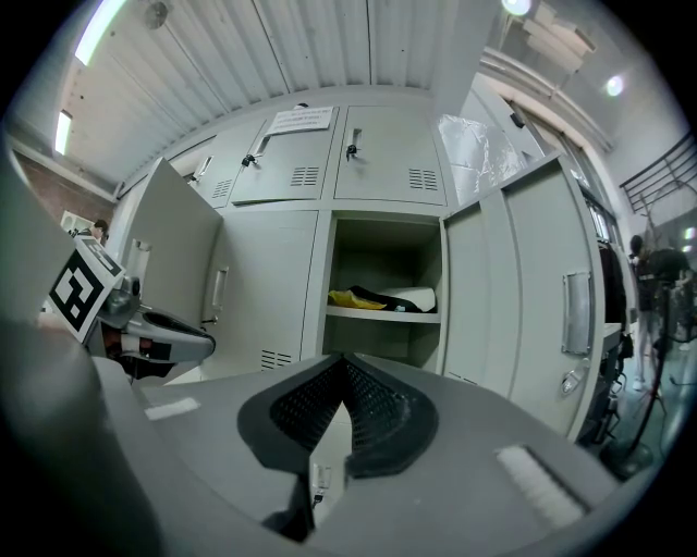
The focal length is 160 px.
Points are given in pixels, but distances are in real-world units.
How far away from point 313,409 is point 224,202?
54.7cm

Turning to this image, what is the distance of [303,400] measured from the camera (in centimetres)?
6.3

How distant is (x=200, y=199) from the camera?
287 mm

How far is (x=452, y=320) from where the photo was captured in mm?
285

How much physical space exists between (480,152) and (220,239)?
883mm

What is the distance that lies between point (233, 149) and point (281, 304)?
59.9cm

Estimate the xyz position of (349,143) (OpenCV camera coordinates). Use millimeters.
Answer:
(4, -362, 379)

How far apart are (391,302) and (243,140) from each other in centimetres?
76.1

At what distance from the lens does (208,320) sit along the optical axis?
318mm

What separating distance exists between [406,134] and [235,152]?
566 millimetres

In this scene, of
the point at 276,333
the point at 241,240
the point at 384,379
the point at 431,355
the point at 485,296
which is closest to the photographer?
the point at 384,379

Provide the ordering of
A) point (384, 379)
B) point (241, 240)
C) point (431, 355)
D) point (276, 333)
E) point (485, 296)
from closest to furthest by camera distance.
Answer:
point (384, 379), point (485, 296), point (276, 333), point (241, 240), point (431, 355)

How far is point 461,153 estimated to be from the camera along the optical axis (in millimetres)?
416

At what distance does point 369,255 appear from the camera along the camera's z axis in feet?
2.421

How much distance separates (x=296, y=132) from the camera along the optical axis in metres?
0.405

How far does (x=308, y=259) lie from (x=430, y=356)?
0.419 meters

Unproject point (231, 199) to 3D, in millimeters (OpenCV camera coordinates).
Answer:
(-330, -215, 387)

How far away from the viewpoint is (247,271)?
337 millimetres

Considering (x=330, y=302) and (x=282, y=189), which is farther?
(x=330, y=302)

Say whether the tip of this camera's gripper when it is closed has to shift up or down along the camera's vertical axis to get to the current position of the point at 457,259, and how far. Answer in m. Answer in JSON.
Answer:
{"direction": "up", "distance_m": 0.084}

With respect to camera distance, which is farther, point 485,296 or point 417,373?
point 485,296

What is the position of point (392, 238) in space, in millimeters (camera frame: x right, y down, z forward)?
(148, -121, 527)

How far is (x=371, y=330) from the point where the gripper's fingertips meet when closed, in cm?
61.6

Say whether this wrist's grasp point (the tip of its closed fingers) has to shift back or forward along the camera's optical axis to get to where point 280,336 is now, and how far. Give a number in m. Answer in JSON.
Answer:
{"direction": "forward", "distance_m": 0.204}

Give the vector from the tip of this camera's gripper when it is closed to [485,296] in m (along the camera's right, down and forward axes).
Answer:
(0.226, -0.019, 0.111)

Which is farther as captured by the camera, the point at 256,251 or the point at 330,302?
the point at 330,302

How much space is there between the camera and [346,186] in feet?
1.168
